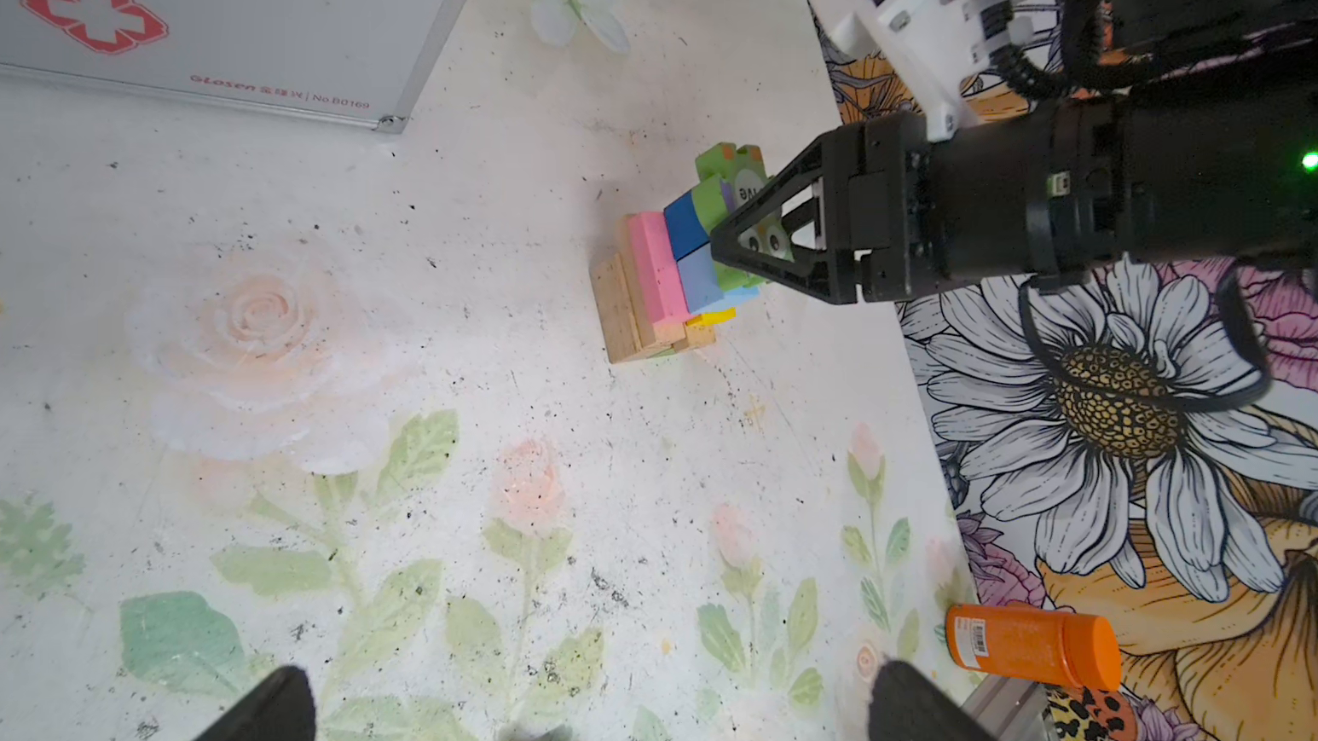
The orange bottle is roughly 54 millimetres across.
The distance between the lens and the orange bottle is 466 millimetres.
